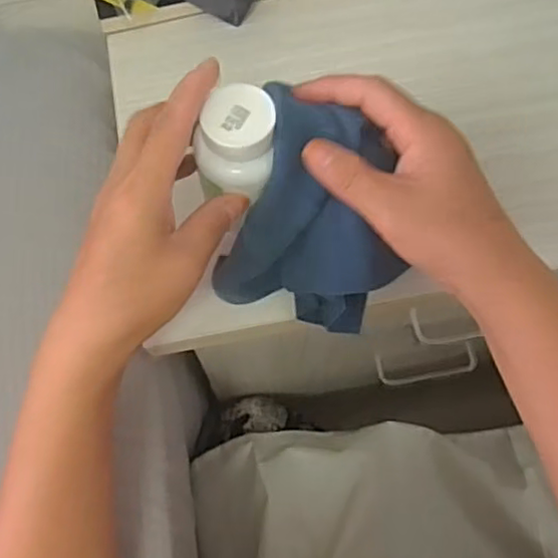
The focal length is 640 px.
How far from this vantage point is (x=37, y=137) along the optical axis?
16.96 inches

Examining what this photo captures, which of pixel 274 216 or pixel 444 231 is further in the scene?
pixel 274 216

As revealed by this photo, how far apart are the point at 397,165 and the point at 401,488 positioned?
34.9 cm

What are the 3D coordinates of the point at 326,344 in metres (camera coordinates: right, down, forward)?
(0.047, 0.064, 0.662)

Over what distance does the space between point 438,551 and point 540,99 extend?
366 mm

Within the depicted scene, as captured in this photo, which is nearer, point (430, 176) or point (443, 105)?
point (430, 176)

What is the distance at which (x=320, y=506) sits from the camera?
54.7 cm

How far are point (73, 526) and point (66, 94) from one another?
289 mm

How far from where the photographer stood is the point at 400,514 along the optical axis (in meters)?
0.564

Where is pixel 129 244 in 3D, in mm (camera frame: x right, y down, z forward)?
(-70, -17, 296)

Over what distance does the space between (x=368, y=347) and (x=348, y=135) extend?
1.240 ft

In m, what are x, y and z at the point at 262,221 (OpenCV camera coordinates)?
(-0.009, -0.032, 0.346)

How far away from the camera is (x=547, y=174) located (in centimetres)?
42.5

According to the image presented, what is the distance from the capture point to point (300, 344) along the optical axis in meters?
0.656

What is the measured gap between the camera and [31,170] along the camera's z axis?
1.384ft

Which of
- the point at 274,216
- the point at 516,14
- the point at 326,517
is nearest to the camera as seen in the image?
the point at 274,216

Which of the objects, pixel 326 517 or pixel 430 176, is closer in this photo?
pixel 430 176

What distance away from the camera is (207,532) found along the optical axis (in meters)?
0.564

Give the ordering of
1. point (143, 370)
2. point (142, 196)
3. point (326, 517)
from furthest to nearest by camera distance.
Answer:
point (326, 517)
point (143, 370)
point (142, 196)

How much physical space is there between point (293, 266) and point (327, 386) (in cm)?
32.7

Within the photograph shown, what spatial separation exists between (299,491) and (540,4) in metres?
0.429

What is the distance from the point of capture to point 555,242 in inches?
15.89

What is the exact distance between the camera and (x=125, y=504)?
0.376 metres
